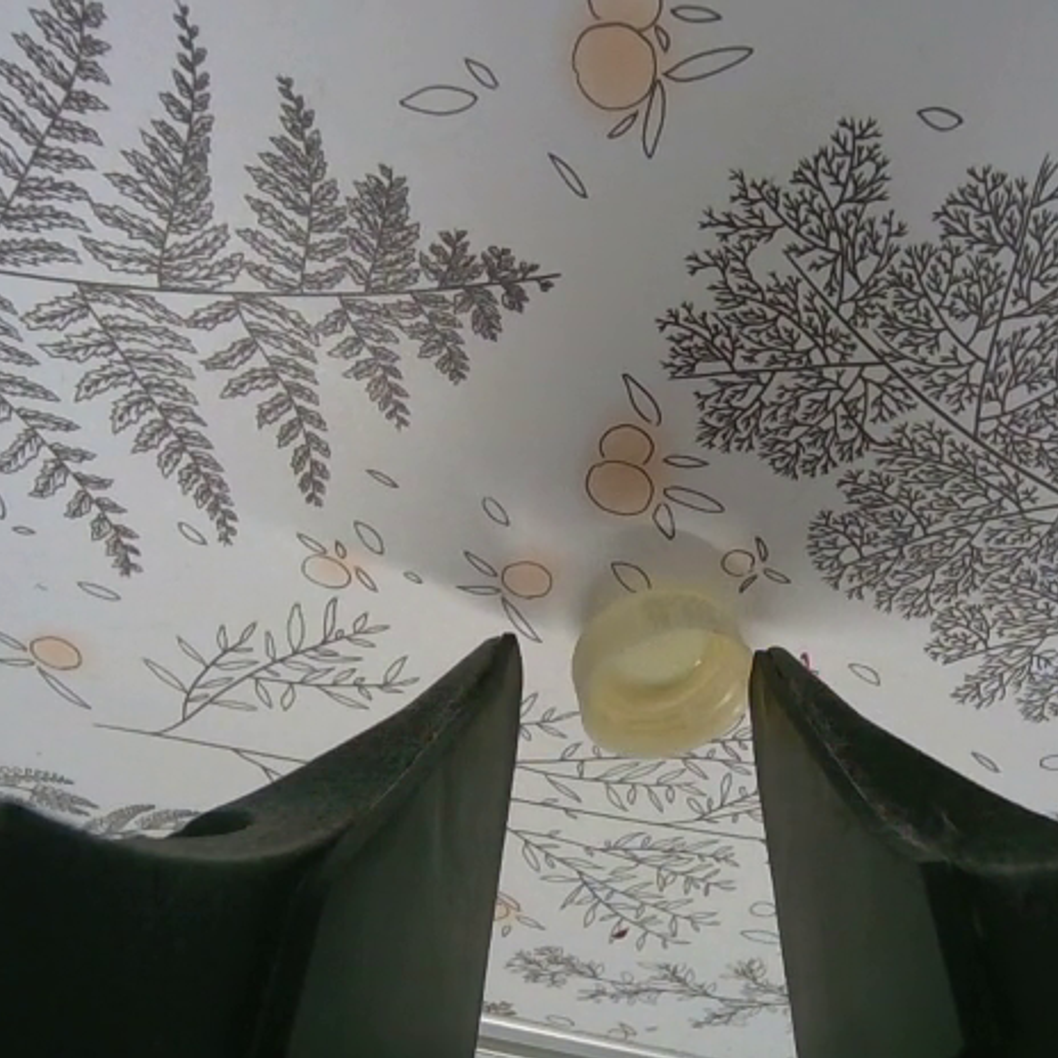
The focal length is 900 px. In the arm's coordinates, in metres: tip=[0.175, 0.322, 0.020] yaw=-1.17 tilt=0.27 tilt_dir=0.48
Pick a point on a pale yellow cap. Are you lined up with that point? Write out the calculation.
Pale yellow cap: at (662, 666)
Going straight down, the gripper lands at: (633, 647)
Gap right in the image ≈ 0.005 m
Gap up in the image ≈ -0.003 m
Image right, in the arm's axes = (cos(yaw), sin(yaw)) = (cos(-1.17), sin(-1.17)) = (0.390, -0.921)
Image up, in the arm's axes = (-sin(yaw), cos(yaw)) = (0.921, 0.390)
Move = gap right × image right + gap up × image up = 0.005 × (0.390, -0.921) + (-0.003) × (0.921, 0.390) = (-0.001, -0.006) m
New position = tip + move = (0.175, 0.322) + (-0.001, -0.006) = (0.174, 0.316) m
Length of the move = √((-0.001)² + (-0.006)²) = 0.006 m
Lined up (within 0.02 m)? 0.006 < 0.02, so yes
